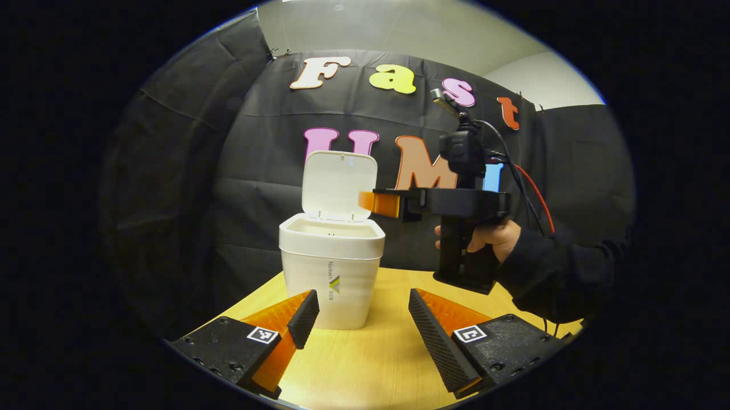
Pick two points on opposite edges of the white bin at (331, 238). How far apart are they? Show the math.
True size ≈ 17.1 cm
Edge pixels: (279, 237), (384, 242)
Size in the image = sqrt((384 - 279)^2 + (242 - 237)^2) = 105 px
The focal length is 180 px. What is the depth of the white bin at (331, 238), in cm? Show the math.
Depth = focal length * true size / size in the image = 180 * 17.1 / 105 = 29.3 cm
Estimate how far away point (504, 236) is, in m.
0.132
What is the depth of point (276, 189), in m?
0.692
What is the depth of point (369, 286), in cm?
30.6
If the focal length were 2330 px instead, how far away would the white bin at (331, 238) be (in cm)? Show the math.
Depth = focal length * true size / size in the image = 2330 * 17.1 / 105 = 379.5 cm
